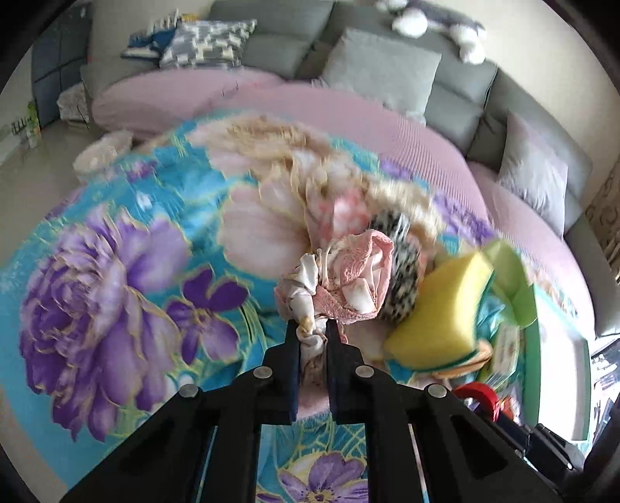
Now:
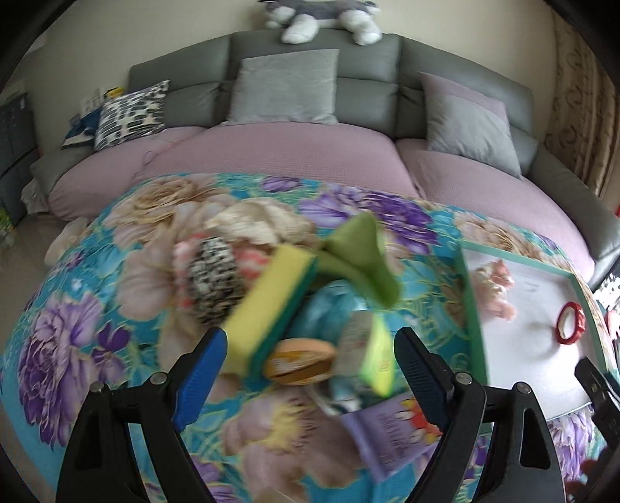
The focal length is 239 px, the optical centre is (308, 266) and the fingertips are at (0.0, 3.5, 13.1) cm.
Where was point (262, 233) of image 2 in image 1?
[433, 226]
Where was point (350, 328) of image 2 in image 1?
[502, 337]
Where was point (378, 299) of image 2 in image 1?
[514, 318]
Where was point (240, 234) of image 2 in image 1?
[420, 220]
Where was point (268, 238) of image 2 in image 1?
[434, 232]
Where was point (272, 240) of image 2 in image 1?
[435, 235]
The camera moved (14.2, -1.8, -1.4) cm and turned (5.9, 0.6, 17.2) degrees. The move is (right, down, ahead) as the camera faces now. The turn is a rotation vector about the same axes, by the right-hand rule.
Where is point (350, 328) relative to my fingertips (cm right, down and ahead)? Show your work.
Match in image 1: (502, 337)
Lens distortion: too large to triangulate
Estimated depth ≈ 15.2 cm
Right of the camera ≈ 2.7 cm
Down from the camera ≈ 4.1 cm
Offset = (right, down, depth) - fingertips = (2.7, 4.1, 15.2) - (0.0, 3.5, 13.1) = (2.7, 0.6, 2.1) cm
If I closed now, would that point be between the fingertips? no
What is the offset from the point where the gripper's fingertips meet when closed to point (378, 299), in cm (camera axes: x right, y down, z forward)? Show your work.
Match in image 1: (514, 318)
Lens distortion: too large to triangulate
Estimated depth ≈ 16.2 cm
Right of the camera ≈ 4.9 cm
Down from the camera ≈ 2.4 cm
Offset = (right, down, depth) - fingertips = (4.9, 2.4, 16.2) - (0.0, 3.5, 13.1) = (4.9, -1.1, 3.1) cm
If I closed now, would that point be between the fingertips? no
